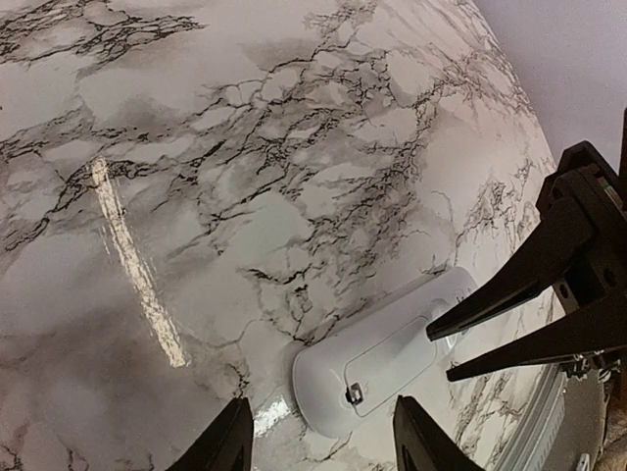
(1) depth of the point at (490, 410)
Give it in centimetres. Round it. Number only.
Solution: 22
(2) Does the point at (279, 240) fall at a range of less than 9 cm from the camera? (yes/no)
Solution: no
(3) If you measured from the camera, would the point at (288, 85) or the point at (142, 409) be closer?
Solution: point at (142, 409)
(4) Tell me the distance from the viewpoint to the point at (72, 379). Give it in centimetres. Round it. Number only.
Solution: 9
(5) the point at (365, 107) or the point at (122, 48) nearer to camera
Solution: point at (122, 48)
